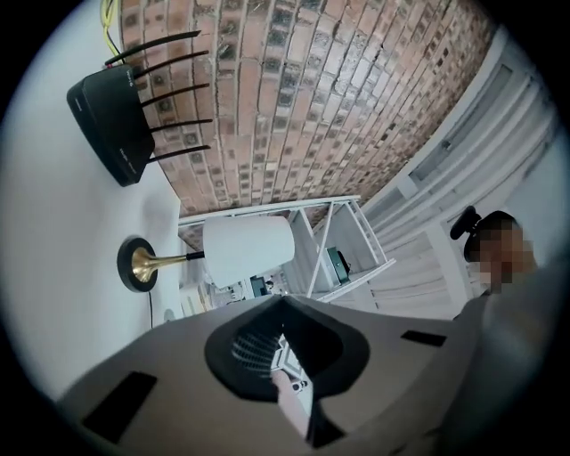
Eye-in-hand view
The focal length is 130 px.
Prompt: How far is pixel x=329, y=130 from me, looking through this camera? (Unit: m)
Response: About 0.569 m.

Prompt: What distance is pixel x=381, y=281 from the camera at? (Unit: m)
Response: About 2.206 m.

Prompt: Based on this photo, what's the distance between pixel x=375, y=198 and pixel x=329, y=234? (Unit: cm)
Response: About 78.9 cm.

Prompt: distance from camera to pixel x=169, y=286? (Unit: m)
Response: About 0.406 m.

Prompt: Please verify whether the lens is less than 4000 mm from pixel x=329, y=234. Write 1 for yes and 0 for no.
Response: 1

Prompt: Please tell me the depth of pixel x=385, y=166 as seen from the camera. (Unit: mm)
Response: About 969 mm.

